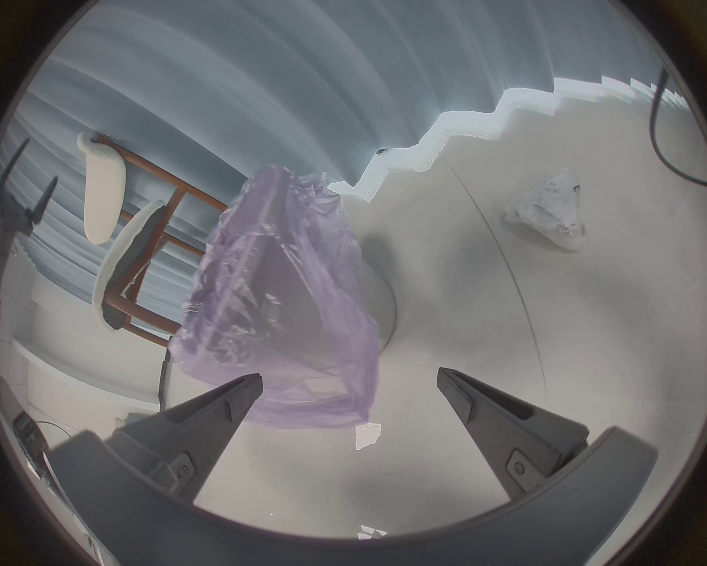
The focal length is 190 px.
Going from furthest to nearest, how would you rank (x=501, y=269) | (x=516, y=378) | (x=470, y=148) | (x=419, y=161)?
1. (x=419, y=161)
2. (x=470, y=148)
3. (x=501, y=269)
4. (x=516, y=378)

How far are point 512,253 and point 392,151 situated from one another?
44.7cm

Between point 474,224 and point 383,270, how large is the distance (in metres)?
0.174

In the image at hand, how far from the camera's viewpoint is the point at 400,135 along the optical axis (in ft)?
1.185

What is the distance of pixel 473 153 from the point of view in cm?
31.3

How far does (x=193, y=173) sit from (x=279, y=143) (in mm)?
276

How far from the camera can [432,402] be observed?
0.701 feet

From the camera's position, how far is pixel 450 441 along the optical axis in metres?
0.177

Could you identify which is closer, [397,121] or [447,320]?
[447,320]

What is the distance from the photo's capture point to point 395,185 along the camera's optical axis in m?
0.420

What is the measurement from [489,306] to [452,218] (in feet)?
0.532

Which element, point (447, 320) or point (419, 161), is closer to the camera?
point (447, 320)

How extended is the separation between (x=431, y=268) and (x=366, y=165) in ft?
1.123

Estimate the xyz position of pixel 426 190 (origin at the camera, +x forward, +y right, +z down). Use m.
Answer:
(0.357, 0.150, -0.190)

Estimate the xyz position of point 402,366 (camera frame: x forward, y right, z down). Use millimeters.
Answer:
(261, 71, 121)

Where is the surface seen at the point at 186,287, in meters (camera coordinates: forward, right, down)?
(0.903, -0.985, 0.030)

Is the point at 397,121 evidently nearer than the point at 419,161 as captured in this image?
Yes

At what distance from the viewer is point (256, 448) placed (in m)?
0.370

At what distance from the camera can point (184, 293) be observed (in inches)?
38.45

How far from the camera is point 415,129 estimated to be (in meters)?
0.344

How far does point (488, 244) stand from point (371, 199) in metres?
0.302

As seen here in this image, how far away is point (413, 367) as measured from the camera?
0.821ft

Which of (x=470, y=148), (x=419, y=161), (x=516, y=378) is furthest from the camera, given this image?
(x=419, y=161)
